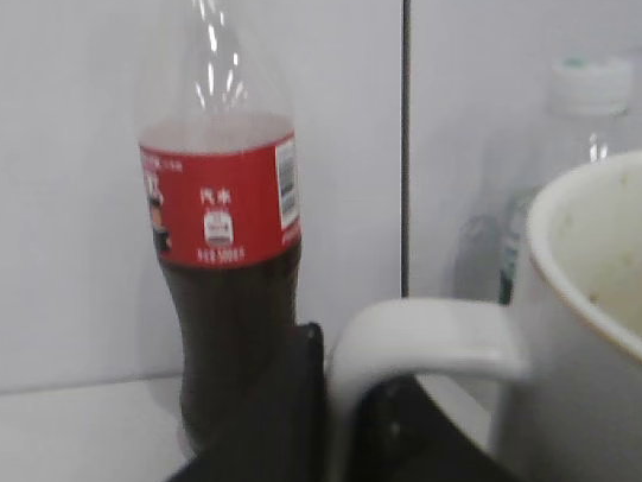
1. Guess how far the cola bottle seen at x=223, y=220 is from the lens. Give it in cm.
Seen from the camera, the cola bottle seen at x=223, y=220 lies at a depth of 21.6 cm.
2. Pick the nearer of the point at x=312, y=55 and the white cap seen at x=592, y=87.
Between the point at x=312, y=55 and the white cap seen at x=592, y=87, the one closer to the camera is the white cap seen at x=592, y=87.
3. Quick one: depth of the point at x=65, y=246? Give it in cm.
The depth of the point at x=65, y=246 is 31.0 cm.
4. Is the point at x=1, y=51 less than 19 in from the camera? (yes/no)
Yes
